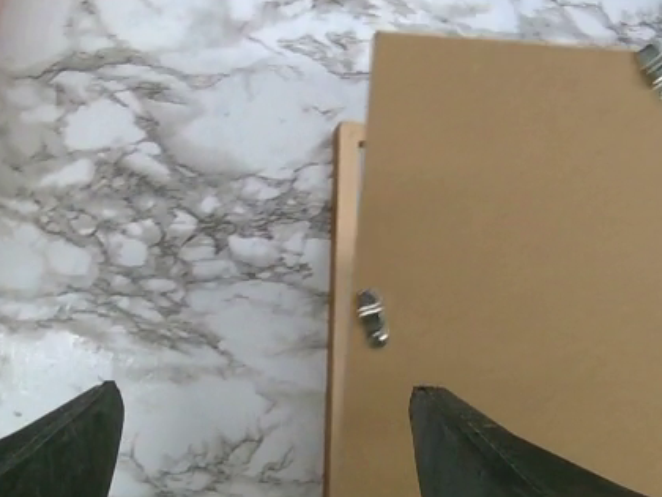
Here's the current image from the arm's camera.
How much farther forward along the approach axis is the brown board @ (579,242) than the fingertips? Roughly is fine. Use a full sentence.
The axial distance from the jaws to the brown board @ (579,242) is 85 millimeters.
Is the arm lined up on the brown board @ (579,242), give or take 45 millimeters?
no
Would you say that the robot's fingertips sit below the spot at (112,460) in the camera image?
No.
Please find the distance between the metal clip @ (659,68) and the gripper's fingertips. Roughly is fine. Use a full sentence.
The separation between the fingertips and the metal clip @ (659,68) measures 177 millimeters.
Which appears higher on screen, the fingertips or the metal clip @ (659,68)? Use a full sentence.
In the image, the metal clip @ (659,68) appears higher than the fingertips.
